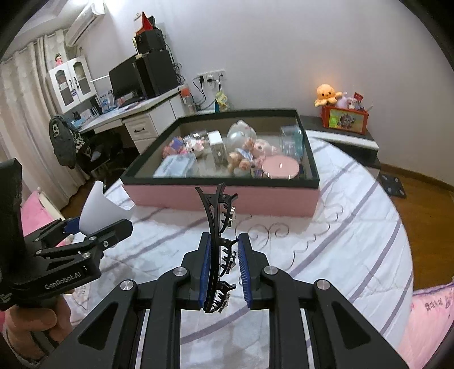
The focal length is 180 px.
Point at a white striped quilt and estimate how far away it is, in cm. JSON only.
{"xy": [340, 241], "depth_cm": 16.3}
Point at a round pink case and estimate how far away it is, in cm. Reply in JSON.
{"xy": [279, 167], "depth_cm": 19.0}
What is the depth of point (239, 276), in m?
0.17
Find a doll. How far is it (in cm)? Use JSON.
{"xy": [244, 156], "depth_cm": 24.9}
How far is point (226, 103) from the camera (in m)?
1.23
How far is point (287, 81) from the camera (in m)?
1.02
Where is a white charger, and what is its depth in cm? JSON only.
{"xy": [217, 146], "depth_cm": 28.9}
